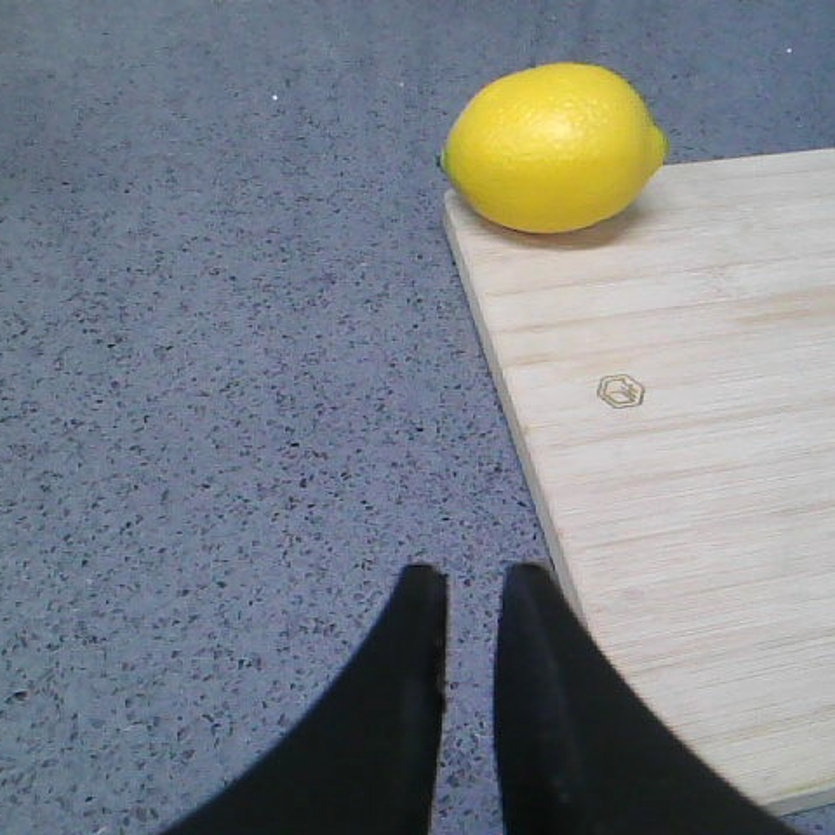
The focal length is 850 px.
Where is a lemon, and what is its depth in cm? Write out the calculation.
Position in the image: (554, 146)
Endpoints: (470, 203), (636, 92)
Span in pixels = √((636 − 470)² + (203 − 92)²) = 200 px
Actual span ≈ 7.8 cm
Distance from the camera = focal length × actual span / span in pixels = 850 × 7.8 / 200 = 33.1 cm
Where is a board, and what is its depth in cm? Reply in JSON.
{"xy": [785, 505], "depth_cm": 27.7}
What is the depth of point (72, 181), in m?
0.418
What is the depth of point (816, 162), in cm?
42.0
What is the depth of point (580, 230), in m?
0.373
